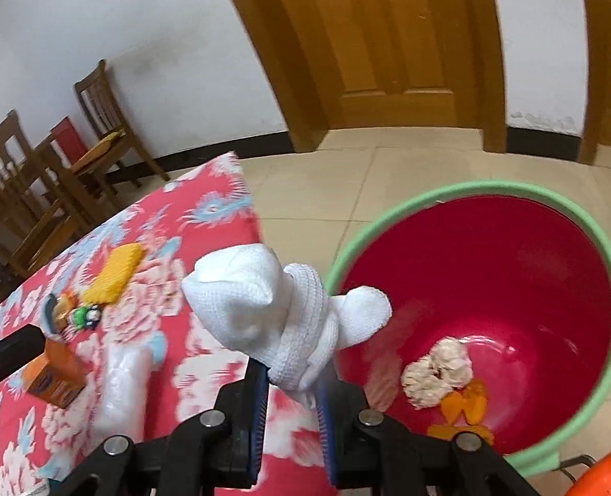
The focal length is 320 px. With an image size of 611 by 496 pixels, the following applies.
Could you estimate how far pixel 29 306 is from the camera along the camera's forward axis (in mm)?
371

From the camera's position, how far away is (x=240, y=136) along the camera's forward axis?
1.613 m

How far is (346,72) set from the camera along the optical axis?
4.393 feet

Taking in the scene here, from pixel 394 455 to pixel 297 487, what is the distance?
111mm

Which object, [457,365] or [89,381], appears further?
[457,365]

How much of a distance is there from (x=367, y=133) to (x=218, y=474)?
158.9 centimetres

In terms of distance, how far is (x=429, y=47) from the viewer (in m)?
1.094

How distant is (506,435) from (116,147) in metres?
1.991

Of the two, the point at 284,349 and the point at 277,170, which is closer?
the point at 284,349

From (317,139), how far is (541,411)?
4.890 ft

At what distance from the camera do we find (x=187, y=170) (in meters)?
1.870

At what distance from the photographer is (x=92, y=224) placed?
4.338 ft

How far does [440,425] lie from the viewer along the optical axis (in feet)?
1.094

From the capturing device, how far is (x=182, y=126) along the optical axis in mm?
1654

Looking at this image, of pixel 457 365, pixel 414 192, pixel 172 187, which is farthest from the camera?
pixel 414 192

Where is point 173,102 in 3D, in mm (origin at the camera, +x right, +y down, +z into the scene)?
(-715, -826, 1538)

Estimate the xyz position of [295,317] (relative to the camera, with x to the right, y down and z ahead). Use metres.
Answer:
(-0.003, 0.022, 0.099)

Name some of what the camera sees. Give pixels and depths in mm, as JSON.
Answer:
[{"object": "red bucket", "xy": [490, 286], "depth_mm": 336}, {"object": "white cloth", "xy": [277, 316], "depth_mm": 95}]
